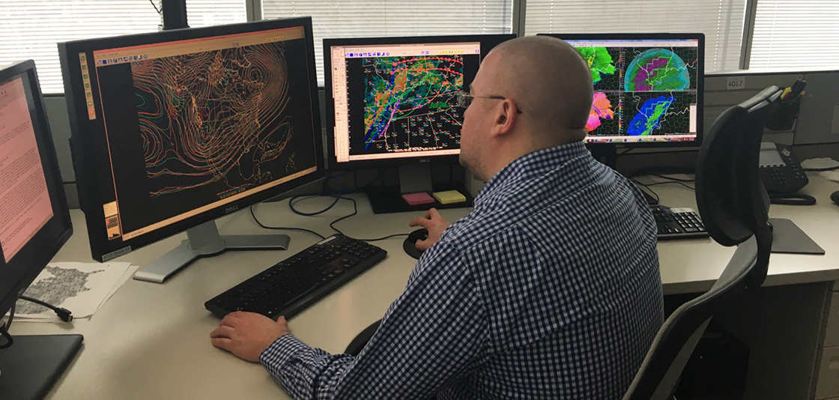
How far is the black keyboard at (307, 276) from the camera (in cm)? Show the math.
Opposite edges: (220, 318), (365, 241)
Real size across the view ~ 35.4 cm
Size in pixels = sqrt((365 - 220)**2 + (318 - 241)**2) = 164 px
Focal length ~ 650 px
Distance = focal length * real size / size in pixels = 650 * 35.4 / 164 = 140.3 cm
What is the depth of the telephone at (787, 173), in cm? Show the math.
Opposite edges: (772, 142), (793, 205)
Real size across the view ~ 20.9 cm
Size in pixels = sqrt((793 - 772)**2 + (205 - 142)**2) = 66 px
Distance = focal length * real size / size in pixels = 650 * 20.9 / 66 = 205.8 cm
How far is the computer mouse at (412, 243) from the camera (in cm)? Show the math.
Opposite edges: (424, 228), (410, 256)
Real size across the view ~ 8.2 cm
Size in pixels = sqrt((424 - 410)**2 + (256 - 228)**2) = 31 px
Distance = focal length * real size / size in pixels = 650 * 8.2 / 31 = 171.9 cm
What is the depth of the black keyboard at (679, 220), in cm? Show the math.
Opposite edges: (656, 235), (707, 232)
Real size across the view ~ 13.7 cm
Size in pixels = sqrt((707 - 656)**2 + (235 - 232)**2) = 51 px
Distance = focal length * real size / size in pixels = 650 * 13.7 / 51 = 174.6 cm
